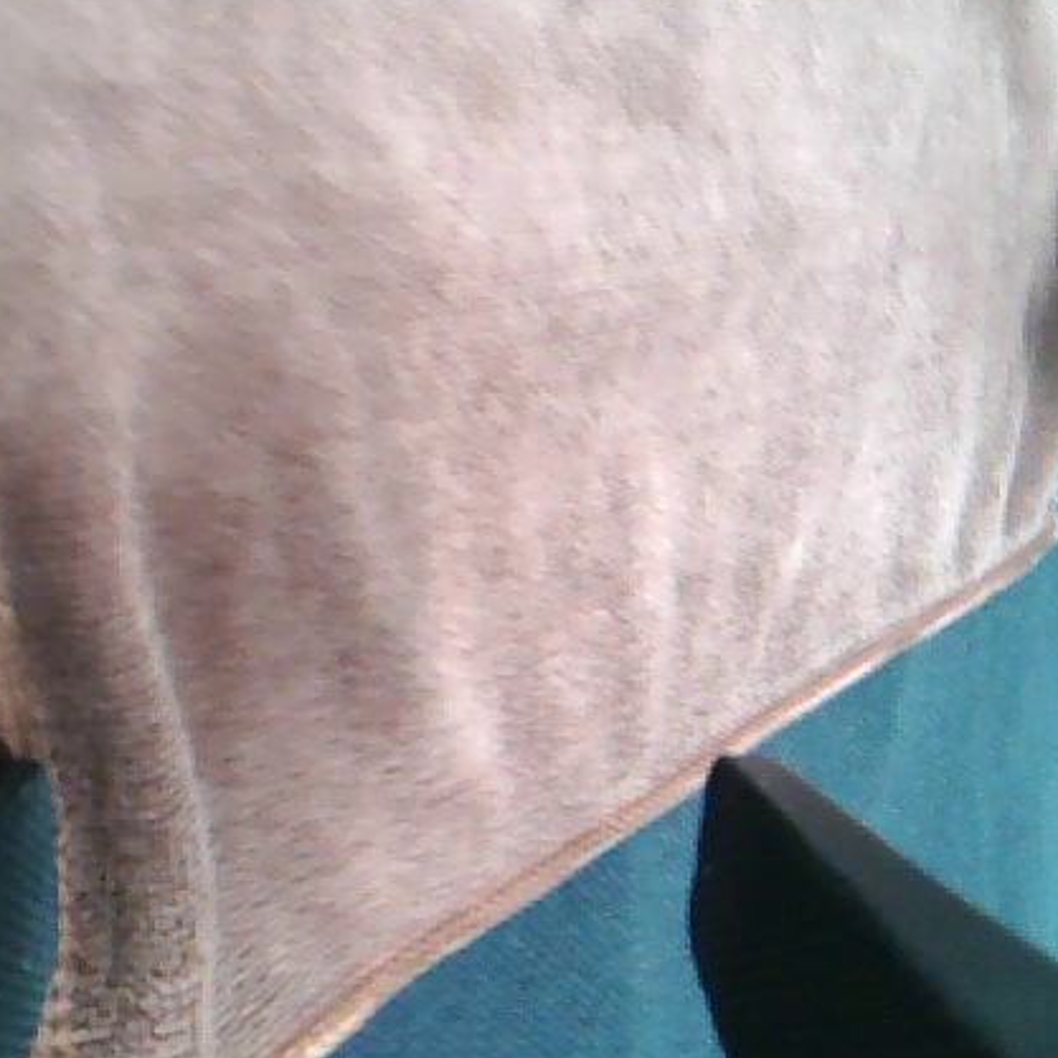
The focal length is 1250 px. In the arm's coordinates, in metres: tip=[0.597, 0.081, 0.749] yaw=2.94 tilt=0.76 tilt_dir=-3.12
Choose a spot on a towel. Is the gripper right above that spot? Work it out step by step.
Towel: pixel (452, 424)
Where the gripper would land: (211, 770)
Gap right in the image ≈ 0.042 m
Gap up in the image ≈ 0.035 m
Image right, in the arm's axes = (cos(yaw), sin(yaw)) = (cos(2.94), sin(2.94)) = (-0.980, 0.200)
Image up, in the arm's axes = (-sin(yaw), cos(yaw)) = (-0.200, -0.980)
Move = gap right × image right + gap up × image up = 0.042 × (-0.980, 0.200) + 0.035 × (-0.200, -0.980) = (-0.048, -0.026) m
Goal = tip + move = (0.597, 0.081) + (-0.048, -0.026) = (0.549, 0.055) m
Distance to move = √((-0.048)² + (-0.026)²) = 0.055 m
Lined up (within 0.02 m)? 0.055 ≥ 0.02, so no
